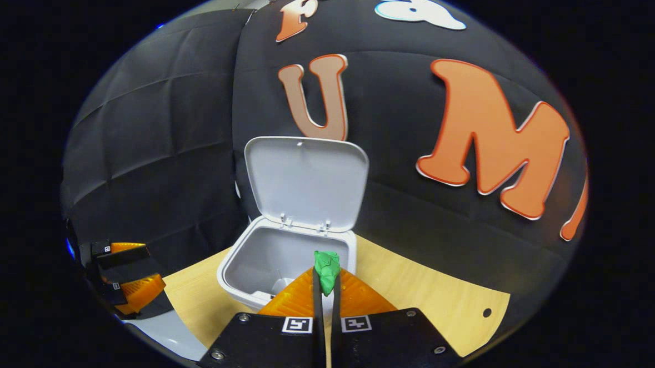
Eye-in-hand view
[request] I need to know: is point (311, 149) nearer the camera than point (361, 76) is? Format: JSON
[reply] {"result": true}
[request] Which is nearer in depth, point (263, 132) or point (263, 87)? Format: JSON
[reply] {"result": "point (263, 87)"}
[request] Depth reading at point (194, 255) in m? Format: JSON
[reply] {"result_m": 0.722}
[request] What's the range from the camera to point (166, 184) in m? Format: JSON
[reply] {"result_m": 0.543}
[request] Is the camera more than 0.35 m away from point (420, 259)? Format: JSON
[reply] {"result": true}
